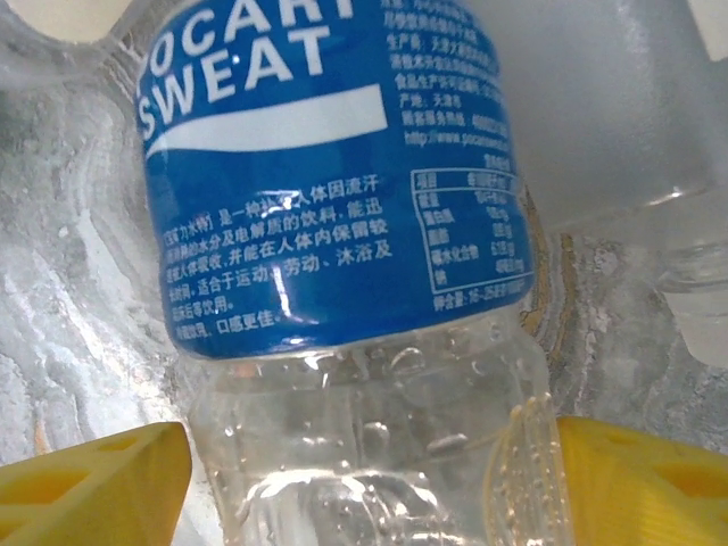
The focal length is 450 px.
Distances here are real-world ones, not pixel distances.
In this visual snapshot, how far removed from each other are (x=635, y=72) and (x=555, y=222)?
4.5 centimetres

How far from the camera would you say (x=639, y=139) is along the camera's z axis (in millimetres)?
115

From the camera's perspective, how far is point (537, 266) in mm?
116

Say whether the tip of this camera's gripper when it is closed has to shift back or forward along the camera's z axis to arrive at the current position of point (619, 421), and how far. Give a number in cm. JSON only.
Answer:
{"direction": "forward", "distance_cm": 2.2}

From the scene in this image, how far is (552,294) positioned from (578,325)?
0.01 meters

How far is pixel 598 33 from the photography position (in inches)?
4.54

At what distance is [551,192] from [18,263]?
5.51 inches

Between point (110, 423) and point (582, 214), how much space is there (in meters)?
0.14

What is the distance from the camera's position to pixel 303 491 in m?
0.08

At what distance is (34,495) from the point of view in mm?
70

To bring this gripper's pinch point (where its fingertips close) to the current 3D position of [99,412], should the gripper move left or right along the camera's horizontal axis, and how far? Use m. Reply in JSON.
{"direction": "left", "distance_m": 0.070}

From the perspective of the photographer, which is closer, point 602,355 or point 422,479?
point 422,479

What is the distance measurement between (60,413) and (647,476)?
0.431 feet

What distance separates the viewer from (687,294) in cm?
11.5

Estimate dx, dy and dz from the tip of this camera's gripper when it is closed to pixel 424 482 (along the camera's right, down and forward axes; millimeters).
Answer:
(9, 1, -17)

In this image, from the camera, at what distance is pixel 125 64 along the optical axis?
0.377ft

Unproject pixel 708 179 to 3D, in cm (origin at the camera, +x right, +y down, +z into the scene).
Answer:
(9.0, -2.5, 11.5)

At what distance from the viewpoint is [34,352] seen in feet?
0.38

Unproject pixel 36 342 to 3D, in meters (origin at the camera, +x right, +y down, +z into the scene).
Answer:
(-0.086, 0.018, 0.115)

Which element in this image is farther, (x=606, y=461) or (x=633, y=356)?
(x=633, y=356)

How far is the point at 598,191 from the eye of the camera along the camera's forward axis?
0.378 feet

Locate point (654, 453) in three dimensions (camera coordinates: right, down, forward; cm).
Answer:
(4.8, 3.0, 7.3)

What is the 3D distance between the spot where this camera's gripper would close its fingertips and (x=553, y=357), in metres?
0.05

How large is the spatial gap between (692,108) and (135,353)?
15.9cm

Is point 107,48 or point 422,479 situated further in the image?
point 107,48
